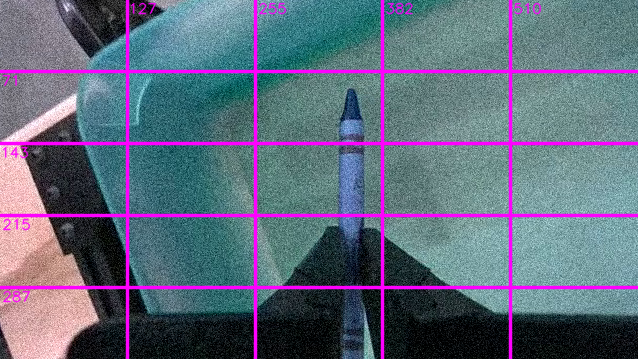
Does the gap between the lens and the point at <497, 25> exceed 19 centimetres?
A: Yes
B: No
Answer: B
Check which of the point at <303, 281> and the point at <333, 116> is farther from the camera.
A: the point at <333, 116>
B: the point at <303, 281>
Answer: A
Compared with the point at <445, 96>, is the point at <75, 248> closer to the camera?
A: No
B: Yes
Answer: A
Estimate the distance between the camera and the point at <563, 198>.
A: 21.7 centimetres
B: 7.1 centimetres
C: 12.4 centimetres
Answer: C
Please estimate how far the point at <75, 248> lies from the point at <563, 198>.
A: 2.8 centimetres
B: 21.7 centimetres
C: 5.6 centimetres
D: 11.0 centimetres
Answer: B
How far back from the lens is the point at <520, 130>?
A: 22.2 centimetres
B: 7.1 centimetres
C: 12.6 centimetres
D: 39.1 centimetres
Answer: C
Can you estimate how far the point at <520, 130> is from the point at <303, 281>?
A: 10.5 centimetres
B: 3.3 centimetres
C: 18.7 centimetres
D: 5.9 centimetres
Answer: A
